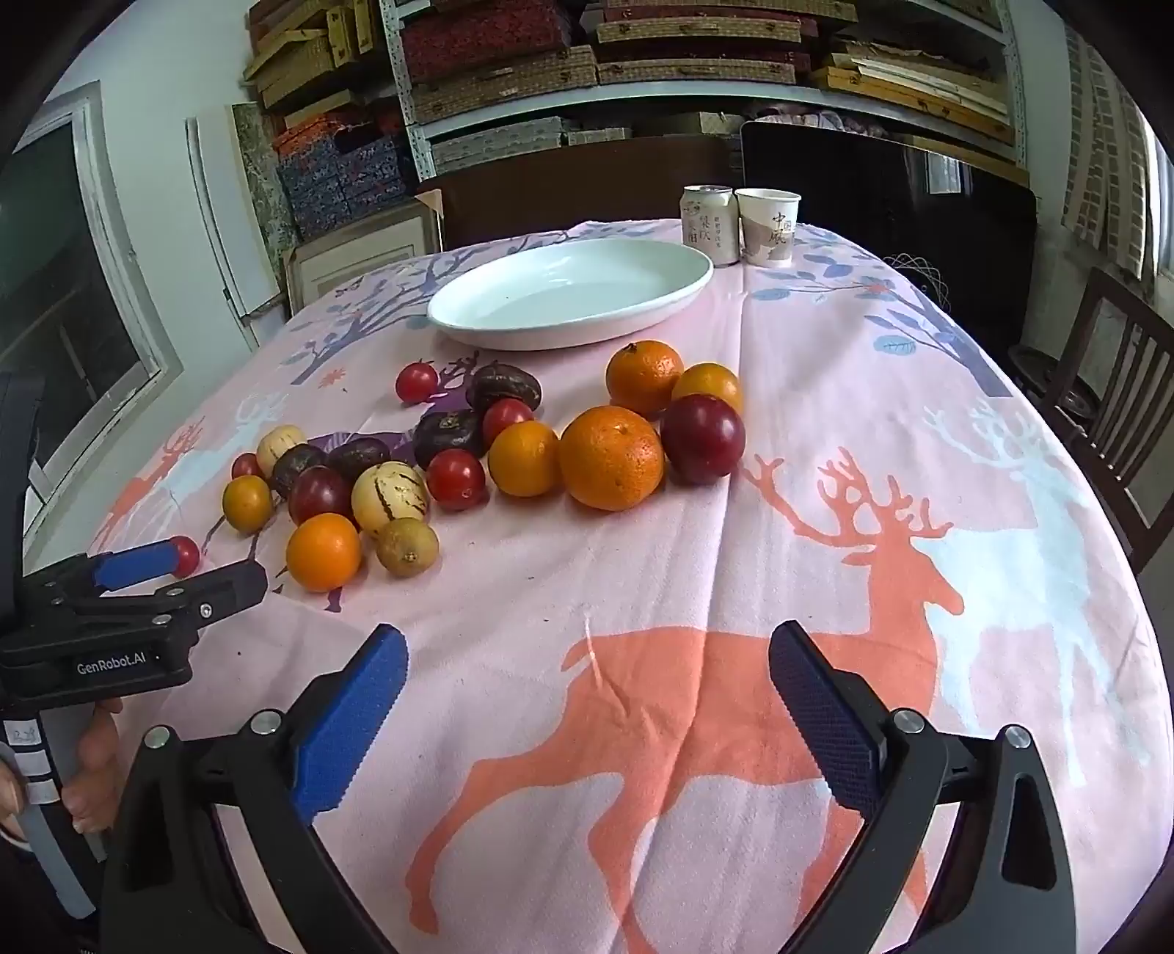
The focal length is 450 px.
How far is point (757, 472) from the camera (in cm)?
20.7
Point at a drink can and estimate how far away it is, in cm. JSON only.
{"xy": [706, 207], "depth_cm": 39.0}
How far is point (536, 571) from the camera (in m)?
0.188
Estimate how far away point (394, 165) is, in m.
1.057
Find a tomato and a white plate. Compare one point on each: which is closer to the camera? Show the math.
Tomato: at (454, 472), depth ≈ 20.9 cm
White plate: at (593, 289), depth ≈ 40.4 cm
Depths: 20.9 < 40.4
Closer: tomato
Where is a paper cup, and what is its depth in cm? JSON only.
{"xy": [768, 210], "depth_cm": 36.7}
